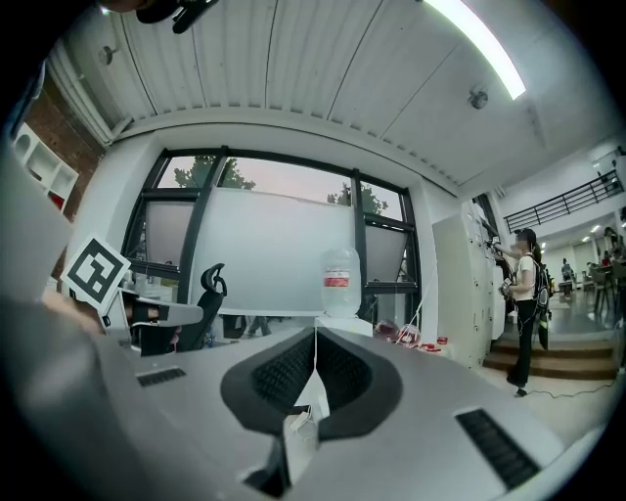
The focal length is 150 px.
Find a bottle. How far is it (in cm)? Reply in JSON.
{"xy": [339, 263], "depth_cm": 89.6}
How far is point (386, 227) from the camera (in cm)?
177.6
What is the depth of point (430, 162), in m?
1.708
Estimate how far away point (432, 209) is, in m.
1.670
